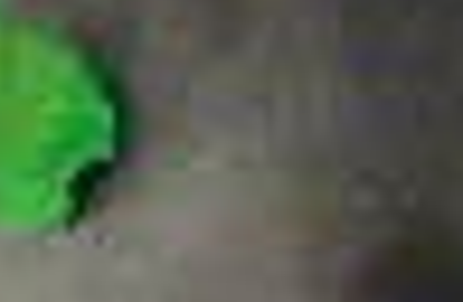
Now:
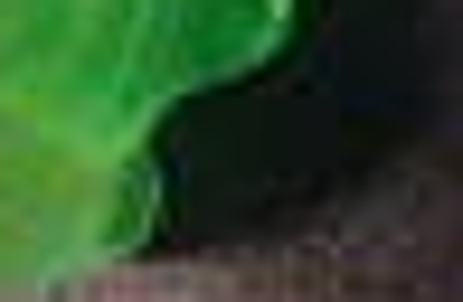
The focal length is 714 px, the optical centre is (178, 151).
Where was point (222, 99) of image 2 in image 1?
[76, 173]
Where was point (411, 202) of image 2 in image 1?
[135, 199]
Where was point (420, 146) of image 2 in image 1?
[138, 182]
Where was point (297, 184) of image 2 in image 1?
[101, 198]
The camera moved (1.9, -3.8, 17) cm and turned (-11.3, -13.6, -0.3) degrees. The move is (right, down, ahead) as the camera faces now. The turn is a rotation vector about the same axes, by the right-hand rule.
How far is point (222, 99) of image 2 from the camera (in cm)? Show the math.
In image 1: (76, 173)
Lens distortion: small
Corrected for the turn = (76, 173) rotated by (11.3, 13.6, 0.3) degrees = (247, 31)
Shift in y = 31 - 99 = -68 px
Pixels from centre = 31 - 151 = -120 px
Depth = (focal length × move down - pixels from centre × move ahead) / shift = (714 × (-3.8) - (-120) × 17) / (-68) = (-2713.2 - (-2040)) / (-68) = -673.2 / (-68) = 9.9 cm
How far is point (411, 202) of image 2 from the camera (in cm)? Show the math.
In image 1: (135, 199)
Lens distortion: too large to triangulate
Depth ≈ 7.4 cm
